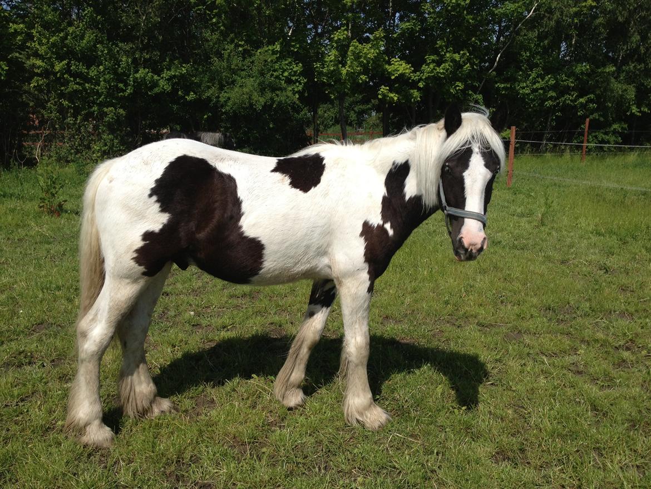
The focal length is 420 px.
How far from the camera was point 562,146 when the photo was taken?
2075cm

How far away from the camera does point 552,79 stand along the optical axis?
71.9 ft

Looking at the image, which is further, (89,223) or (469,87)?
(469,87)

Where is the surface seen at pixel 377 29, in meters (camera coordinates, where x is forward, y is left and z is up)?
(23.09, -2.84, 11.69)

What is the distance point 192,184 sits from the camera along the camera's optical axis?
260cm

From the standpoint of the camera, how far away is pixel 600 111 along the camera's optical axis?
2286cm

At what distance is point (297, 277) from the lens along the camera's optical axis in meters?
2.91

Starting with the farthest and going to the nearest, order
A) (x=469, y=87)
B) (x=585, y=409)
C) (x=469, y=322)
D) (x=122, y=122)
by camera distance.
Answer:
1. (x=469, y=87)
2. (x=122, y=122)
3. (x=469, y=322)
4. (x=585, y=409)

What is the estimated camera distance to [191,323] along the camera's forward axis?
4359 millimetres

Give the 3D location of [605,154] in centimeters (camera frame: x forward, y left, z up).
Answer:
(1825, -1204, 387)

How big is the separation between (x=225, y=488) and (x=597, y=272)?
557 cm

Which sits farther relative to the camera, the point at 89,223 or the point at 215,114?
the point at 215,114

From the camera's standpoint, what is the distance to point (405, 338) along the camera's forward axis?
13.8ft

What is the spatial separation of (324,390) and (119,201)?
2.05 meters

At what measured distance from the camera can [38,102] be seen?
15.7 m

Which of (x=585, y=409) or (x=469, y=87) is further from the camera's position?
(x=469, y=87)

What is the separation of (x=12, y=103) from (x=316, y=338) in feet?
57.0

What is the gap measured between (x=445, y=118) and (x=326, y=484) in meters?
2.28

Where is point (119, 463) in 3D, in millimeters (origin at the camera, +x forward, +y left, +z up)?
(2529, 1227, -1307)

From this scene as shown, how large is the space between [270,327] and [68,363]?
5.88 feet

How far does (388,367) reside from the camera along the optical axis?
12.0 feet

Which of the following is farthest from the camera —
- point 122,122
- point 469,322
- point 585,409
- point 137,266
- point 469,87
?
point 469,87

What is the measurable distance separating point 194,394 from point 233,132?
54.7 feet
